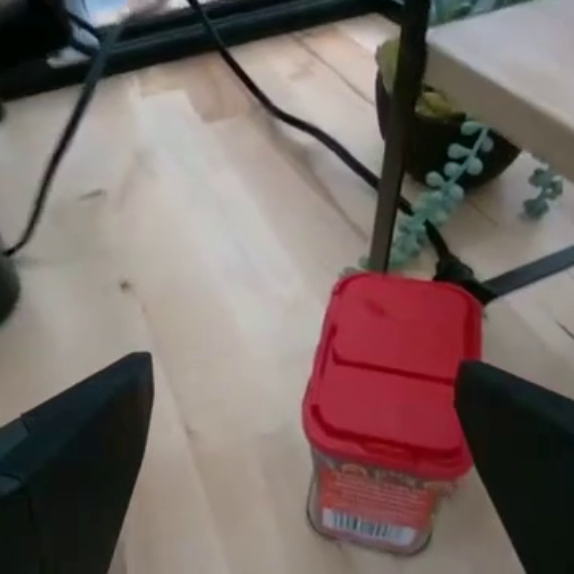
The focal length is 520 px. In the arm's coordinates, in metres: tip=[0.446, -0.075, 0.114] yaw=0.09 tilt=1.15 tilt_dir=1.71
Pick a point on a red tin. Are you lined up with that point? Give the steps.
Red tin: pixel (388, 405)
Going straight down, the gripper lands at: (321, 561)
Offset right in the image ≈ 0.020 m
Offset up in the image ≈ 0.013 m
Image right, in the arm's axes = (cos(yaw), sin(yaw)) = (cos(0.09), sin(0.09)) = (0.996, 0.090)
Image up, in the arm's axes = (-sin(yaw), cos(yaw)) = (-0.090, 0.996)
Move = offset right × image right + offset up × image up = 0.020 × (0.996, 0.090) + 0.013 × (-0.090, 0.996) = (0.019, 0.015) m
New position = tip + move = (0.446, -0.075) + (0.019, 0.015) = (0.465, -0.060) m
Distance to move = √(0.019² + 0.015²) = 0.024 m
Lined up (within 0.02 m)? 0.024 ≥ 0.02, so no
